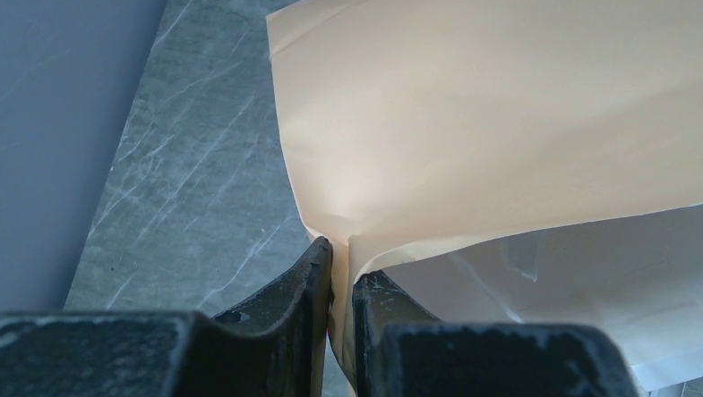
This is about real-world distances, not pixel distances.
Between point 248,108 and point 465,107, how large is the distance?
0.786ft

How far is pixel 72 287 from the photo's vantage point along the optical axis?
409 mm

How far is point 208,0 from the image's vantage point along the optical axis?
15.89 inches

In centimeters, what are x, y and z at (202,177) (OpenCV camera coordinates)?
(-14.9, -2.1, 38.9)

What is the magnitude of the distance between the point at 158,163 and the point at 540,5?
1.198ft

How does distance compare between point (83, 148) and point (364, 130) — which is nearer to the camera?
point (364, 130)

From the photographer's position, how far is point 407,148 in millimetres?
212

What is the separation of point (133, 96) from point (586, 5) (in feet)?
1.37

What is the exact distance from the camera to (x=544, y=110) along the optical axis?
8.31 inches

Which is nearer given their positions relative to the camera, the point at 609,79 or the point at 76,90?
the point at 609,79

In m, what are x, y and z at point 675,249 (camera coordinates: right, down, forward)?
(0.225, 0.035, 0.262)

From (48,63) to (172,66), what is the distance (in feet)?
0.34

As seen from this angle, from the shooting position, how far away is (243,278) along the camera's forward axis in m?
0.37

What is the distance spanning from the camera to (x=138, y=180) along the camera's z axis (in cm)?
40.3

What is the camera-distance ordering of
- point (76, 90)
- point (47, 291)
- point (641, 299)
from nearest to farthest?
point (641, 299), point (76, 90), point (47, 291)

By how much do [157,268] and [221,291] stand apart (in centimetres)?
7.5

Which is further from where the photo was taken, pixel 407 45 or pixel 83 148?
pixel 83 148

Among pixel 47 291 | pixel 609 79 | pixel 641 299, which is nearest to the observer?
pixel 609 79

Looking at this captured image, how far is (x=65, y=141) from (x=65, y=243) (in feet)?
0.35

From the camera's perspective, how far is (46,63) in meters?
0.34

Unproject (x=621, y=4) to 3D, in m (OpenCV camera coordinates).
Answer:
(0.154, -0.110, 0.215)

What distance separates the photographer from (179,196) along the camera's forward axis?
392mm

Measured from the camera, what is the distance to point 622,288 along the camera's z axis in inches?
10.59
